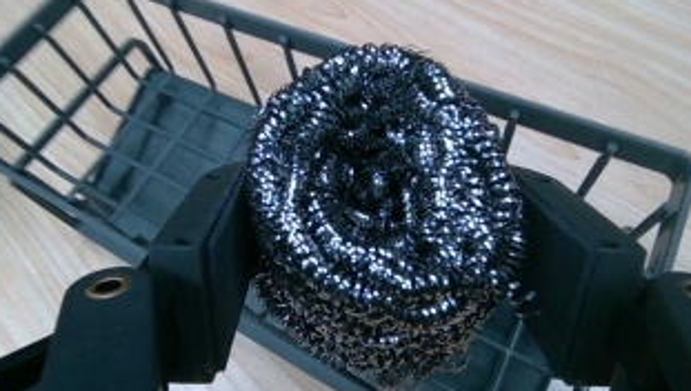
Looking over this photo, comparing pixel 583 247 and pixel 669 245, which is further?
pixel 669 245

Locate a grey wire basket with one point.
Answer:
(103,141)

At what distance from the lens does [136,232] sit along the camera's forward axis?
0.757 feet

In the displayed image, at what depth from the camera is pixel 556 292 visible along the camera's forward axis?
8.1 cm

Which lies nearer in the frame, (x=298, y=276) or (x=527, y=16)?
(x=298, y=276)

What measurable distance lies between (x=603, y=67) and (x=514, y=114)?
0.163 metres

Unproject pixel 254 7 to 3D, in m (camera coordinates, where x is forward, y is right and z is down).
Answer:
(0.321, -0.062, -0.127)

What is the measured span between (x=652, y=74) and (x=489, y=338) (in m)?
0.181

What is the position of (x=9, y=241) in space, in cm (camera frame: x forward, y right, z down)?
(26.1, -18.5, 2.5)

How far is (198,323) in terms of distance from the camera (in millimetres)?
72

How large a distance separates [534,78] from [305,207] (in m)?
0.226

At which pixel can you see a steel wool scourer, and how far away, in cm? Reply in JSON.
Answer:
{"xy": [381, 201], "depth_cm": 8.6}

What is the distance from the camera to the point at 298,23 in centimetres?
31.0

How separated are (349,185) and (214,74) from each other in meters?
0.237

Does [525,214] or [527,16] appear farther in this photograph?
[527,16]

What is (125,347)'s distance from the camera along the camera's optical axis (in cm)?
5.6

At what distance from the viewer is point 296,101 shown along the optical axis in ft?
0.292

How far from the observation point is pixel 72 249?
0.831 ft

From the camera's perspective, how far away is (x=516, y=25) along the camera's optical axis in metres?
0.288
